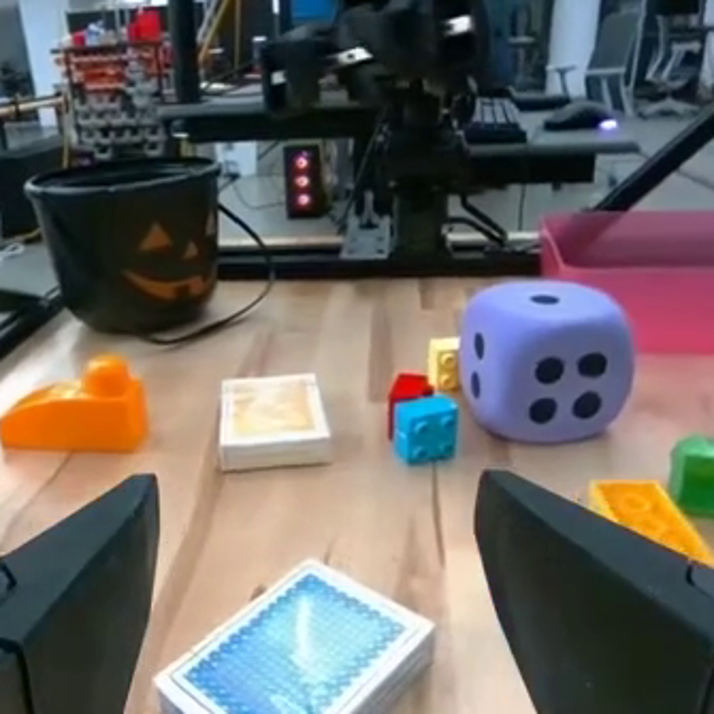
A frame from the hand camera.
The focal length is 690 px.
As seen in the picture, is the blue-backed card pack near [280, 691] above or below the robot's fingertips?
below
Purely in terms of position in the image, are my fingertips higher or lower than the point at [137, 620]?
higher
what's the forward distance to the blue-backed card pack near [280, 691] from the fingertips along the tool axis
9.4 centimetres
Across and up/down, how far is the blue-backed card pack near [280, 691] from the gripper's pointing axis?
0.3 centimetres left and 13.1 centimetres down
